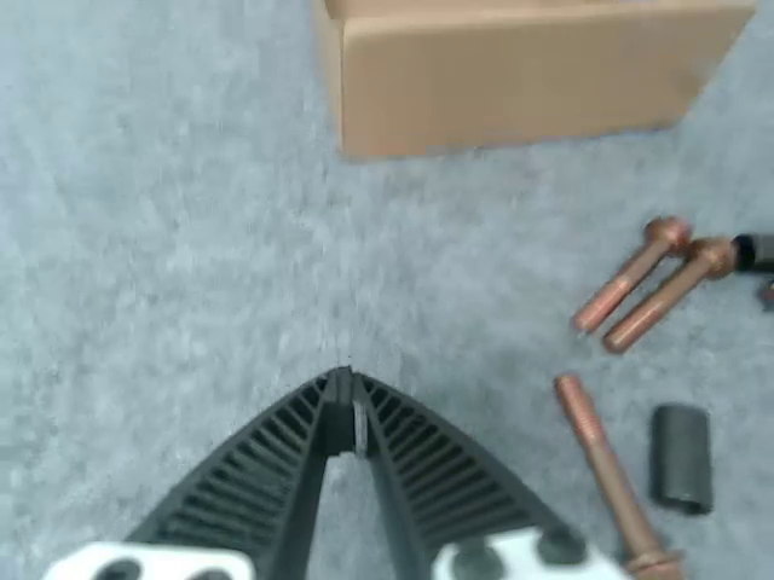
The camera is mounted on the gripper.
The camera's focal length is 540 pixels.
Of the two upright gridlines in a rule-of-thirds overlay, which one, right or left, is more distant from the single bolt at (604, 474)?
(A) left (B) right
Answer: (A) left
With the camera turning rightward, would whatever is at the centre of the current view leave the shot earlier or later than the single bolt at (604, 474)?
(A) earlier (B) later
Answer: (A) earlier
